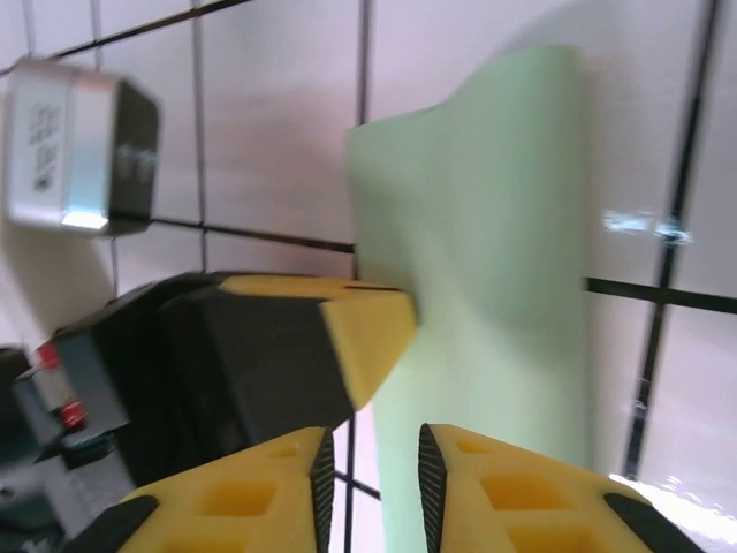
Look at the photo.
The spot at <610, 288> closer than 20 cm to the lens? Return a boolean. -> True
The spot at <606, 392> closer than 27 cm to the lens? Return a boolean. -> True
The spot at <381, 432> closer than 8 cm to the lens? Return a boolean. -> False
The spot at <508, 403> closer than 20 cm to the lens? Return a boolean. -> True
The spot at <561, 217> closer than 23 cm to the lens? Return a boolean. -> True
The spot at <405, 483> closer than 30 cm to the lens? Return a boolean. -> True
